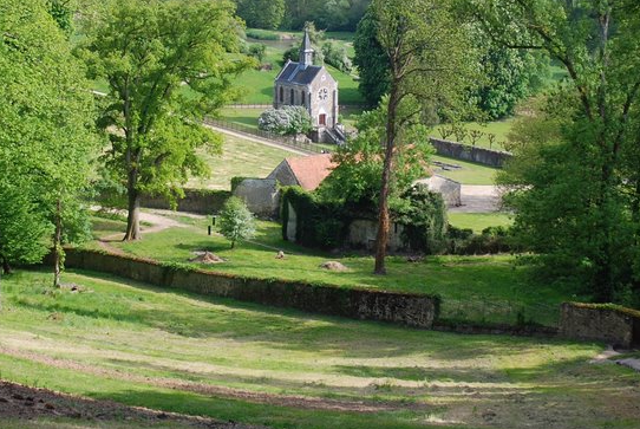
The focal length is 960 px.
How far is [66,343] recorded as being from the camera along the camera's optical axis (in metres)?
24.3

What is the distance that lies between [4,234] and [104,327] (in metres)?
10.4

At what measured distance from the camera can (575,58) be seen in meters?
37.5

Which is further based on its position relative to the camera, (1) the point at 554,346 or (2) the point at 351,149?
(2) the point at 351,149

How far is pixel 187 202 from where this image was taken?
220 ft

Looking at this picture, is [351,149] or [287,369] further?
[351,149]

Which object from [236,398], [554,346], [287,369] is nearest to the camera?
[236,398]

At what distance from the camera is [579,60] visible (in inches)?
1470

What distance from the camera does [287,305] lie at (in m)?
38.6

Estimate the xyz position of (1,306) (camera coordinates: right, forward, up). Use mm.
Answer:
(-9978, 29820, -2887)

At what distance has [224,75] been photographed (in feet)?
174

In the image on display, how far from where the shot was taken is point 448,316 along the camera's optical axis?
1379 inches

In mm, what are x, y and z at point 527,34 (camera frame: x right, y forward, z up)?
(8449, 39576, 7334)

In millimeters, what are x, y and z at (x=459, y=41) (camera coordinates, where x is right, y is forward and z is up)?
(6002, 41546, 7414)

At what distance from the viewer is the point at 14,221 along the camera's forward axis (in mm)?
37538

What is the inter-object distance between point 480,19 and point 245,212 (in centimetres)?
1826

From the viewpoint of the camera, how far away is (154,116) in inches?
1975

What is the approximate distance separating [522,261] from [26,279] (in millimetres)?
20355

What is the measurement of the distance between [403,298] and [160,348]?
11.6m

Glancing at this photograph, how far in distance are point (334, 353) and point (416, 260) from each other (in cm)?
2049

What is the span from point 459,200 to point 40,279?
1500 inches

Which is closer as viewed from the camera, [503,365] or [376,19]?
[503,365]

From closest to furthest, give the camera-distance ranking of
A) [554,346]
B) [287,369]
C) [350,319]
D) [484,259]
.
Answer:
[287,369] < [554,346] < [350,319] < [484,259]
